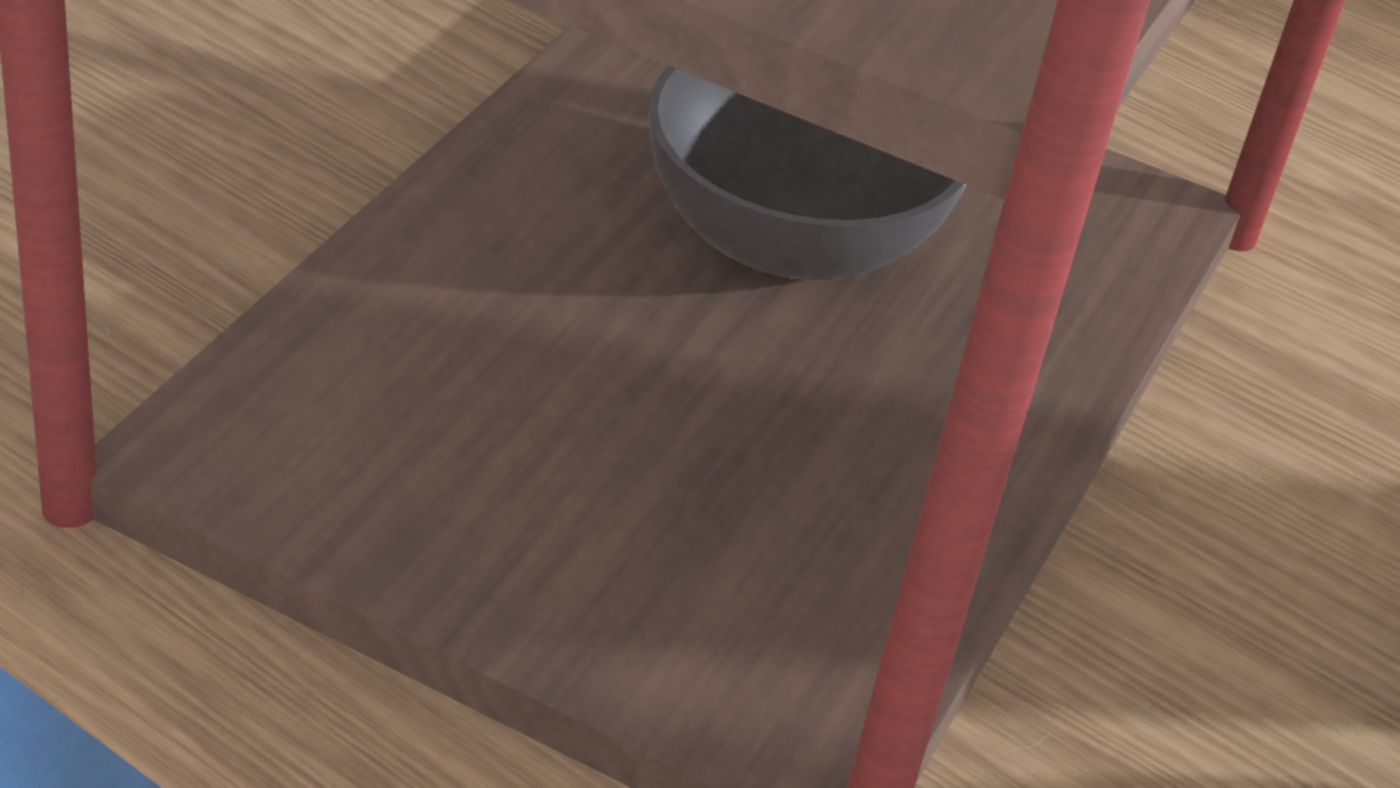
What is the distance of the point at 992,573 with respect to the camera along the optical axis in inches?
26.23

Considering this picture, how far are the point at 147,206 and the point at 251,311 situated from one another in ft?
0.268

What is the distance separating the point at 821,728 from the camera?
615 millimetres

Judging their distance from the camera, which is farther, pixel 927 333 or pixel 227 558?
pixel 927 333

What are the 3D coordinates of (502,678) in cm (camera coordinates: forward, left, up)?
(61.4, 5.3, -7.6)

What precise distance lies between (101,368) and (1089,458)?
305mm

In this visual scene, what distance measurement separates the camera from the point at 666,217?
2.533ft

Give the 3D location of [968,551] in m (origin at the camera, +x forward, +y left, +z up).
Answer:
(0.498, -0.058, -0.034)

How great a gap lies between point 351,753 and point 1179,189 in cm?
37.8

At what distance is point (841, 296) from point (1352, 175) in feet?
0.783

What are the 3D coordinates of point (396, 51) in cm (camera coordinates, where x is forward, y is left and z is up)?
(85.2, 11.2, 12.7)

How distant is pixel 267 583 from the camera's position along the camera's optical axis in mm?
637

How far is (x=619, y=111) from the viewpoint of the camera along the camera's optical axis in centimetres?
81.4

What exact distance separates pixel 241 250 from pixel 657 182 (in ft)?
0.465

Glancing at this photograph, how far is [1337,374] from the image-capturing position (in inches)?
30.72

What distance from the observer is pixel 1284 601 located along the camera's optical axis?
0.696 m

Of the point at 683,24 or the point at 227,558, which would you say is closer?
the point at 683,24

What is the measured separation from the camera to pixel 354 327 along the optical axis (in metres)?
0.711

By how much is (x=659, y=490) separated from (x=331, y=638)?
10.5cm

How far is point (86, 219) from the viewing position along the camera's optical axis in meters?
0.758

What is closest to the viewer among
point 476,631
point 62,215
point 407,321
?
point 62,215

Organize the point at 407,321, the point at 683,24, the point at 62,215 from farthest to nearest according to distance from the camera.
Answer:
the point at 407,321 → the point at 62,215 → the point at 683,24

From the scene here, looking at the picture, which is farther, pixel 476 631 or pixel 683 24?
pixel 476 631
